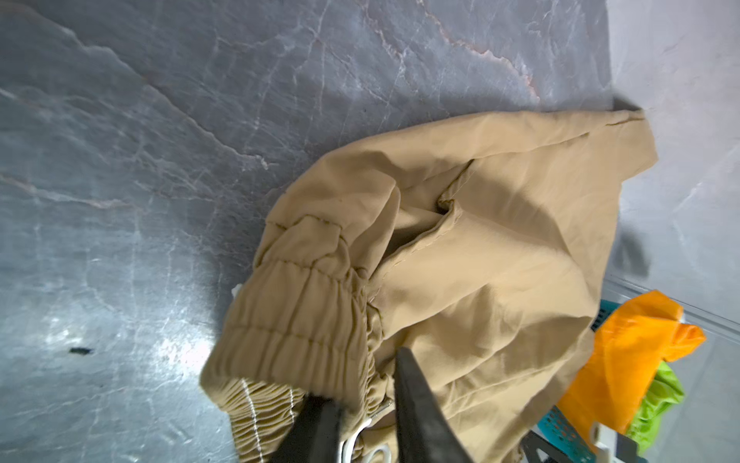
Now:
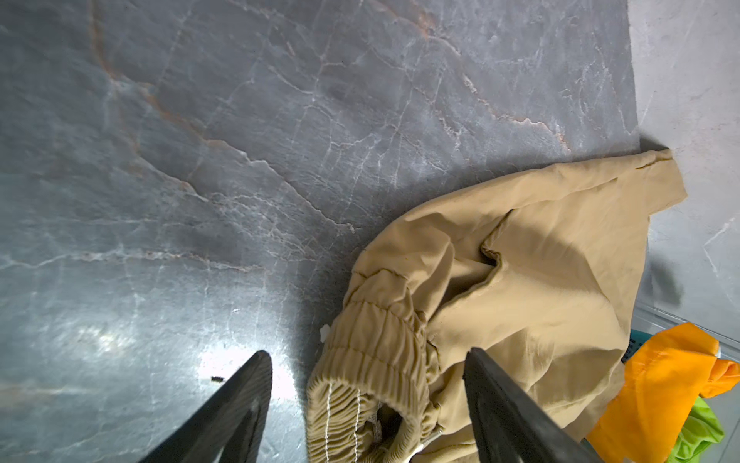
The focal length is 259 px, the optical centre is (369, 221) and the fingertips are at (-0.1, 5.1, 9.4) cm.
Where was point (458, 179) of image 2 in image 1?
[405, 114]
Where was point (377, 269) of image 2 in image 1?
[300, 216]
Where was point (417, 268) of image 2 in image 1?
[356, 213]
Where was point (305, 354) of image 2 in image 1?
[214, 320]
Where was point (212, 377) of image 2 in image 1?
[71, 349]
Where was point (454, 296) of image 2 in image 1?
[397, 247]
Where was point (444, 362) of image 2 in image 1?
[388, 326]
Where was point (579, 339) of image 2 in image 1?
[549, 306]
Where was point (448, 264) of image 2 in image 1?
[392, 213]
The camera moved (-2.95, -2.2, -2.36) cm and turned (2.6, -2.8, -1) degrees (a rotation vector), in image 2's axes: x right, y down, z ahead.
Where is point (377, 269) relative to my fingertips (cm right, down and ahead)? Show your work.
In image 1: (300, 216)
Lens distortion: small
Corrected for the turn = (300, 216) rotated by (-2.6, 2.8, 1) degrees = (313, 227)
Parallax in x = 313 − 377 = -64 px
Pixels from centre = 313 − 369 = -56 px
Depth = (focal length × move right − pixels from centre × move ahead) / parallax = (259 × (-2.95) − (-56) × (-2.36)) / (-64) = (-764.05 − 132.16) / (-64) = -896.21 / (-64) = 14.0 cm
Right of the camera ≈ 0.5 cm
Down from the camera ≈ 2.4 cm
From the fingertips = (right, down, depth) − fingertips = (0.5, 2.4, 14.0) − (-0.1, 5.1, 9.4) = (0.6, -2.7, 4.6) cm
If I closed now, would that point be between the fingertips? no
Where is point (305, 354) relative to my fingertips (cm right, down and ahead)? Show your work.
In image 1: (214, 320)
Lens distortion: small
Corrected for the turn = (214, 320) rotated by (-2.6, 2.8, 1) degrees = (226, 328)
Parallax in x = 226 − 305 = -79 px
Pixels from centre = 226 − 369 = -143 px
Depth = (focal length × move right − pixels from centre × move ahead) / parallax = (259 × (-2.95) − (-143) × (-2.36)) / (-79) = (-764.05 − 337.48) / (-79) = -1101.53 / (-79) = 13.9 cm
Right of the camera ≈ -3.4 cm
Down from the camera ≈ 6.7 cm
From the fingertips = (right, down, depth) − fingertips = (-3.4, 6.7, 13.9) − (-0.1, 5.1, 9.4) = (-3.3, 1.6, 4.5) cm
If I closed now, would that point be between the fingertips? no
